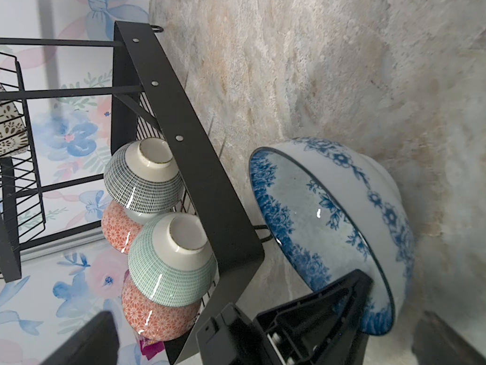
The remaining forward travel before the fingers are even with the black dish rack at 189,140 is 26.8 centimetres.
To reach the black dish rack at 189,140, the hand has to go left.
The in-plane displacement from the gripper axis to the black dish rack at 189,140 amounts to 9.5 centimetres left and 6.7 centimetres down.
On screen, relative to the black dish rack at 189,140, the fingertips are lower.
